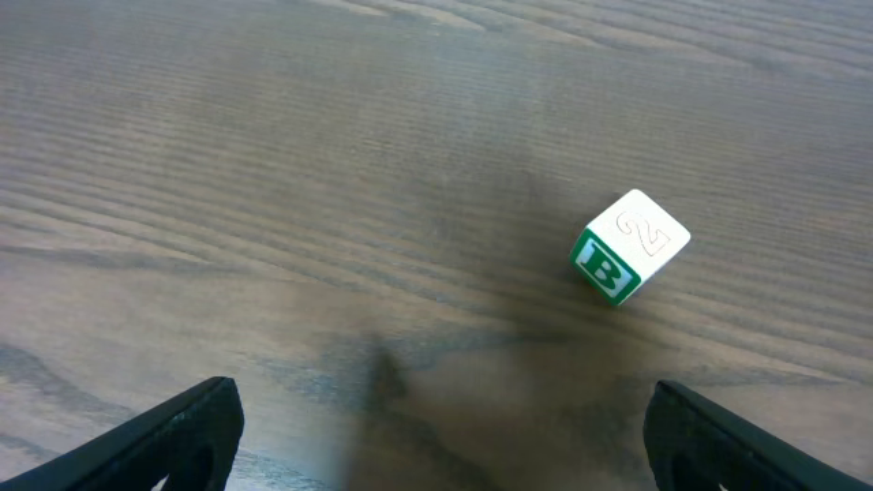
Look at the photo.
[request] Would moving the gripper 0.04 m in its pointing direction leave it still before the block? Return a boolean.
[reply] true
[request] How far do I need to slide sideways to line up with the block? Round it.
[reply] 0.08 m to the right
